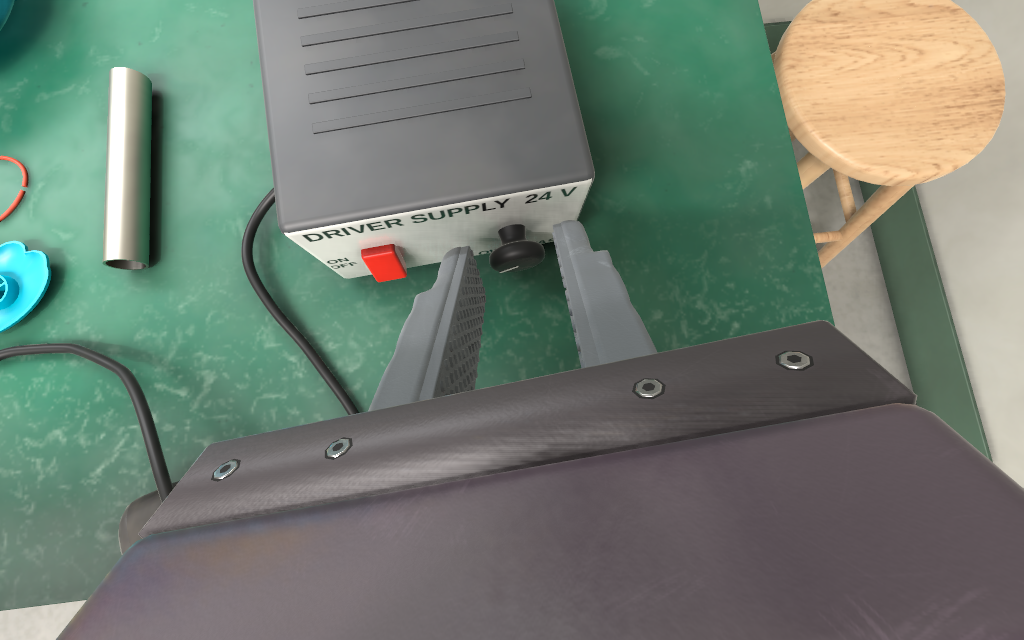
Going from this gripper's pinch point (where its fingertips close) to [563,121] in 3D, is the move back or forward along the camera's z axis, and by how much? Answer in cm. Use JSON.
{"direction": "back", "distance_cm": 1.9}

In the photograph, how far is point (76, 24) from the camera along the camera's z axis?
249mm

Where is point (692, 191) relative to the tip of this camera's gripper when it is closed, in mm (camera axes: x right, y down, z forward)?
(91, -43, 52)

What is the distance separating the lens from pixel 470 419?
0.07 m

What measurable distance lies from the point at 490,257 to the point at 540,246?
21mm

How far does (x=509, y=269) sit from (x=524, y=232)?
17 millimetres

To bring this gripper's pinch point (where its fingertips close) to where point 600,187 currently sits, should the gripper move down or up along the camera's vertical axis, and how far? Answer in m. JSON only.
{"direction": "up", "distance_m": 0.045}

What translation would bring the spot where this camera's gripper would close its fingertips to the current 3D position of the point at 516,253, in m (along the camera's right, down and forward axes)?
(-0.001, -0.003, -0.002)

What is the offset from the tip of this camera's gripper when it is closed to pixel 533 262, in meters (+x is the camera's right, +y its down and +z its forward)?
(0.007, -0.001, 0.009)

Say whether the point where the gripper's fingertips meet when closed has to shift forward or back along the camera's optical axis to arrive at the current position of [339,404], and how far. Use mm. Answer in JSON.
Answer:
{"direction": "forward", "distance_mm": 32}

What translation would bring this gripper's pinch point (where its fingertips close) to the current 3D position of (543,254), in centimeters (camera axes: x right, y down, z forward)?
(1.1, -0.4, 0.6)

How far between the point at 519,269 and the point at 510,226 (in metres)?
0.02

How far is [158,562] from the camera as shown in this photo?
6.2 cm

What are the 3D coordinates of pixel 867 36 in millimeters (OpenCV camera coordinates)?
(468, -374, 599)

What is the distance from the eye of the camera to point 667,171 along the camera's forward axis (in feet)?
0.78

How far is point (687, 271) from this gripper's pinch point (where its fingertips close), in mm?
97

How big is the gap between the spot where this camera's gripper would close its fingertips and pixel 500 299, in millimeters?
44

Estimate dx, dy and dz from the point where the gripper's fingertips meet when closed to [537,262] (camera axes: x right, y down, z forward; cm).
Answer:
(0.9, -0.1, 1.0)

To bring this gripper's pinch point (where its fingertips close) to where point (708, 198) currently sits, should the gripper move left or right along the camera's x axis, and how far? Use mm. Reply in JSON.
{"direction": "right", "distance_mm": 99}

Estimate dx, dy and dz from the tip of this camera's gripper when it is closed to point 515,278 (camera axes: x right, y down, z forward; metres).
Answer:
(-0.001, 0.003, 0.043)
